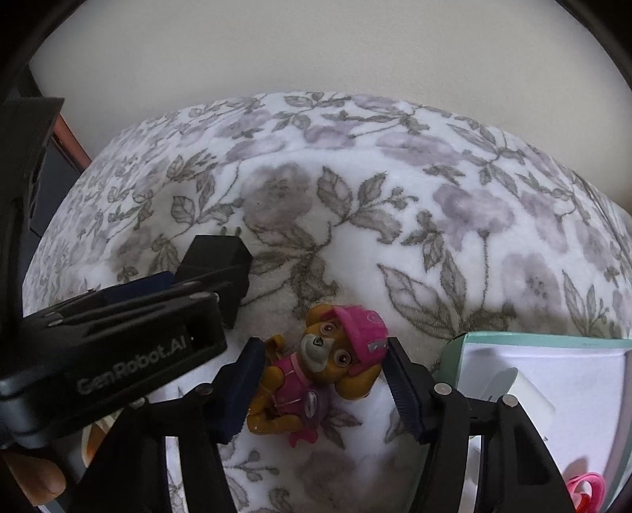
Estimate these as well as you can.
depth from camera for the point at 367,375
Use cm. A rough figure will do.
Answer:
About 10 centimeters.
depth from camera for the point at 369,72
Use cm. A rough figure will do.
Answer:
About 22 centimeters.
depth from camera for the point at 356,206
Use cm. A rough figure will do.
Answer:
About 16 centimeters.
